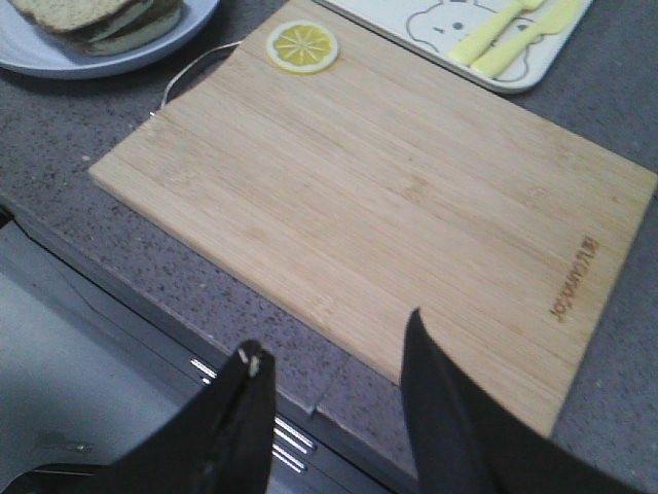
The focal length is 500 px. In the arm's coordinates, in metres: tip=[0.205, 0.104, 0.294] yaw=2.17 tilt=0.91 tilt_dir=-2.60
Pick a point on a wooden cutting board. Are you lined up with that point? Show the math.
Wooden cutting board: pixel (368, 189)
Going straight down, the gripper lands at: (314, 472)
Error right in the picture ≈ 0.037 m
Error up in the picture ≈ 0.176 m
Picture right, in the arm's axes = (cos(yaw), sin(yaw)) = (cos(2.17), sin(2.17)) = (-0.564, 0.826)
Picture up, in the arm's axes = (-sin(yaw), cos(yaw)) = (-0.826, -0.564)
Move = error right × picture right + error up × picture up = 0.037 × (-0.564, 0.826) + 0.176 × (-0.826, -0.564) = (-0.166, -0.069) m
Target = tip + move = (0.205, 0.104) + (-0.166, -0.069) = (0.039, 0.035) m
Distance to move = √((-0.166)² + (-0.069)²) = 0.180 m
Lined up (within 0.02 m)? 0.180 ≥ 0.02, so no
